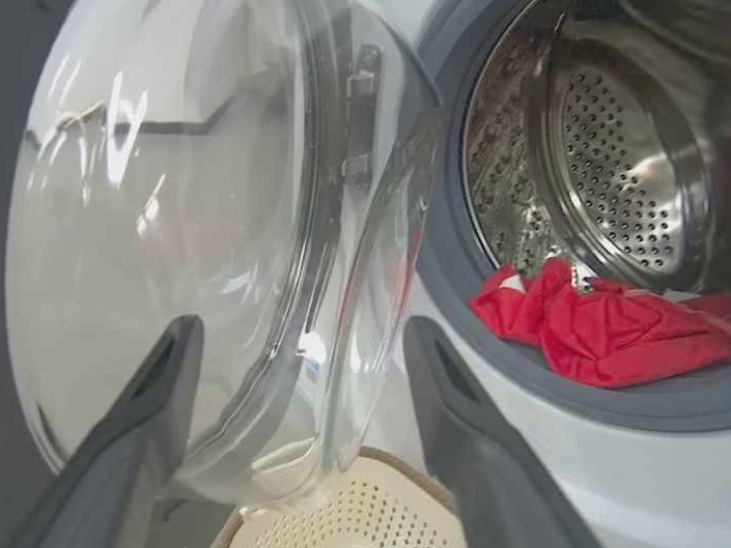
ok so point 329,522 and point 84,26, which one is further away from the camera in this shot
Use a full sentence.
Between point 329,522 and point 84,26, the object deeper in the scene is point 329,522.
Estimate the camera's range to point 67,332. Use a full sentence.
The distance between the camera and point 67,332 comes out to 15.0 cm.
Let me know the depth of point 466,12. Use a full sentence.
From the viewpoint of this photo, point 466,12 is 37.3 cm away.
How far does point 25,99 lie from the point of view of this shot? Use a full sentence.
From the viewpoint of this photo, point 25,99 is 12.9 cm away.
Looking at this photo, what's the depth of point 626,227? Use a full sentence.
The estimated depth of point 626,227 from the camera is 72.4 cm.
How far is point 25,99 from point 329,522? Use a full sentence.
Between point 25,99 and point 329,522, the distance is 58.7 cm.
